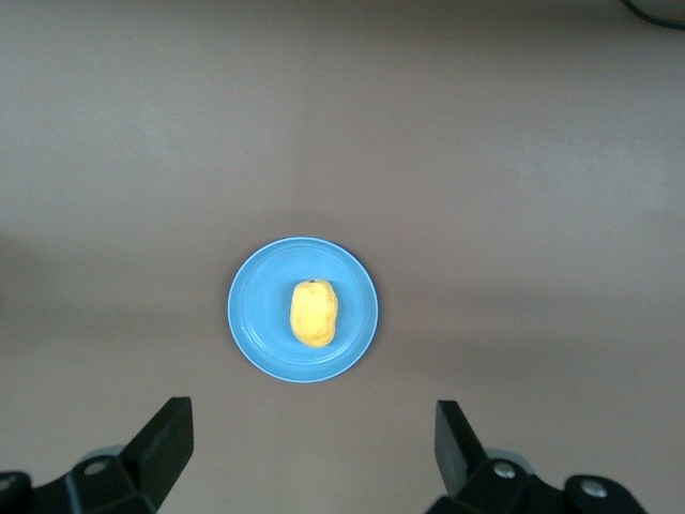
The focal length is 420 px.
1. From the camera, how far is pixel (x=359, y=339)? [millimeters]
Roughly 559 millimeters.
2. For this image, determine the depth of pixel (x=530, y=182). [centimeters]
Roughly 54.2 centimeters.
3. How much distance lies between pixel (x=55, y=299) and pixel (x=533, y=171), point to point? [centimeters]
Roughly 67.2 centimeters.
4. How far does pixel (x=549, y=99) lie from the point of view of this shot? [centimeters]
Roughly 52.7 centimeters.
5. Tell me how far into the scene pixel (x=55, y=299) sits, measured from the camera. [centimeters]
Roughly 56.9 centimeters.
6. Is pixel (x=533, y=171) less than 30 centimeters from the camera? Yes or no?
No.
